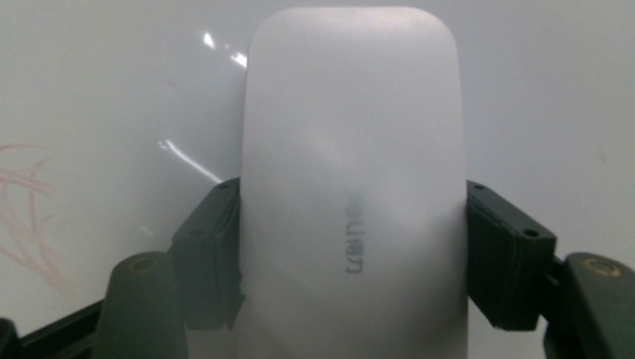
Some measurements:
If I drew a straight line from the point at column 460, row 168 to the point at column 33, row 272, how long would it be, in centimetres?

14.3 centimetres

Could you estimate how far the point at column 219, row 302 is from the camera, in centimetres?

7.0 centimetres

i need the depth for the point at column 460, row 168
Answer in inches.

3.3 inches

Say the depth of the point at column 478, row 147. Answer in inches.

4.7 inches

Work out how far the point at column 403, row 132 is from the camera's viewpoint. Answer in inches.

3.3 inches

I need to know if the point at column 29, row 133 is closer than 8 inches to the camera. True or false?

true

